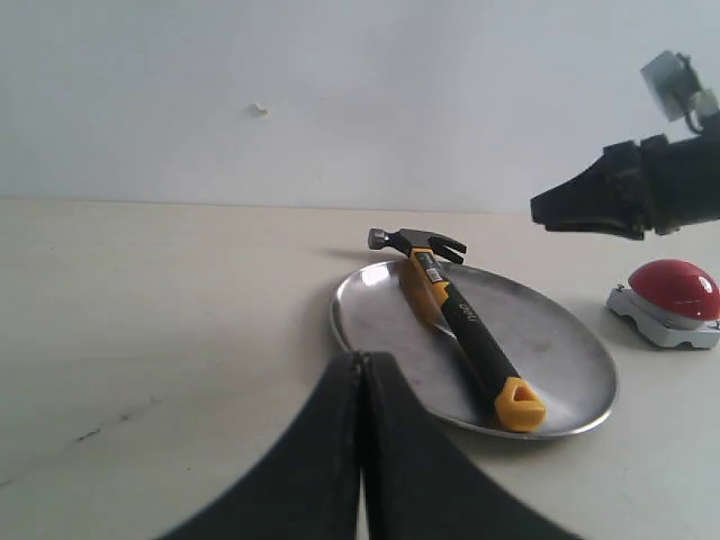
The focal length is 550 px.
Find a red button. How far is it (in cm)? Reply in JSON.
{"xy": [676, 286], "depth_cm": 56.0}
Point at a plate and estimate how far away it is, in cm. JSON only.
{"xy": [566, 365], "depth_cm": 49.8}
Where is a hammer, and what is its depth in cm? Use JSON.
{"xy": [519, 407], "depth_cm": 39.3}
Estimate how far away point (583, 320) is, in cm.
59.8
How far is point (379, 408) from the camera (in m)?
0.091
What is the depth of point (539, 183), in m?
0.837
